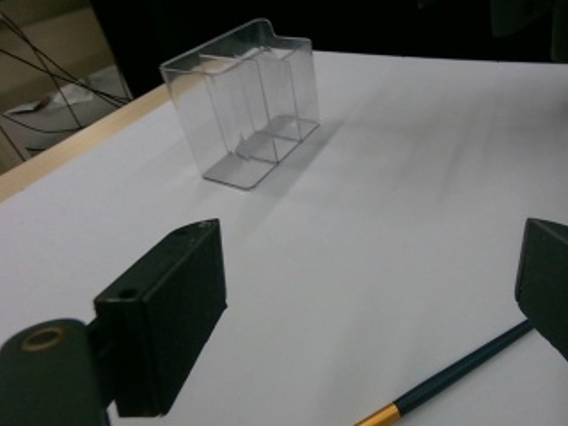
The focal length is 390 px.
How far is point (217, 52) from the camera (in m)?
0.328
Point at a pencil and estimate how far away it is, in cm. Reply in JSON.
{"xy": [448, 377], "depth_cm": 19.2}
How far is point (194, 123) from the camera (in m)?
0.304
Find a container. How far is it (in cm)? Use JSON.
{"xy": [242, 107], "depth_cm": 29.0}
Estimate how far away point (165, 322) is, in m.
0.068
